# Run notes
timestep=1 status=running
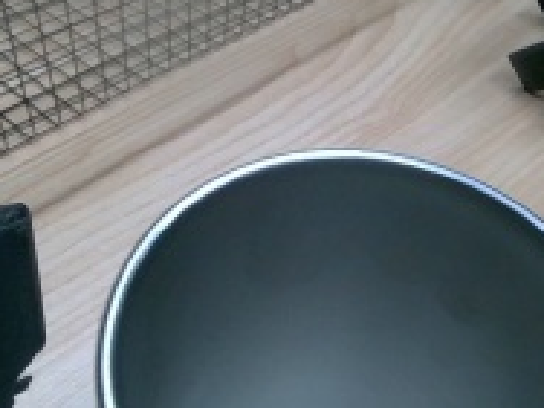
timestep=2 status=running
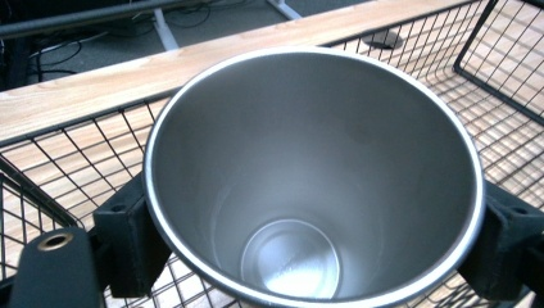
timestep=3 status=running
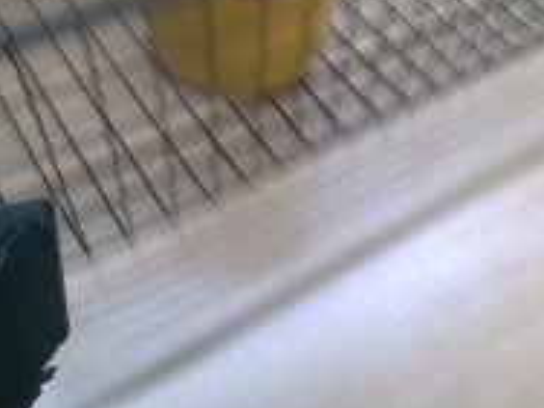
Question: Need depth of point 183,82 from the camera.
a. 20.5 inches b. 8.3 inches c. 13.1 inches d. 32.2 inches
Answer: b.

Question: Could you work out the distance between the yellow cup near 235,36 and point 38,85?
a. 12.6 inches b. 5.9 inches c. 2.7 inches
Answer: c.

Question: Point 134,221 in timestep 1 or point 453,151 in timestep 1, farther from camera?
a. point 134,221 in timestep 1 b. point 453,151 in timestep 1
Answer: b.

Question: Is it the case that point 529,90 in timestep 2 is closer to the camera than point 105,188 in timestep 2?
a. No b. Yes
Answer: a.

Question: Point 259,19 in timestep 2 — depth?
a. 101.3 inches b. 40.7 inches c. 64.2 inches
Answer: c.

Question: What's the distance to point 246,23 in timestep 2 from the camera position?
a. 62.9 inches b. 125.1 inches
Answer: a.

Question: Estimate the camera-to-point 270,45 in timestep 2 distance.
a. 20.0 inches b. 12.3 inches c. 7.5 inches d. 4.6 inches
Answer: b.

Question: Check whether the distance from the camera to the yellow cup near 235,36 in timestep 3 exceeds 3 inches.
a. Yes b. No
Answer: a.

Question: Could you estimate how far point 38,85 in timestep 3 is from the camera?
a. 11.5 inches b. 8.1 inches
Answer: b.

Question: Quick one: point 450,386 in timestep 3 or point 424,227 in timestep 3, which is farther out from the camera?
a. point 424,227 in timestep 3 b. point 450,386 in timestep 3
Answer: a.

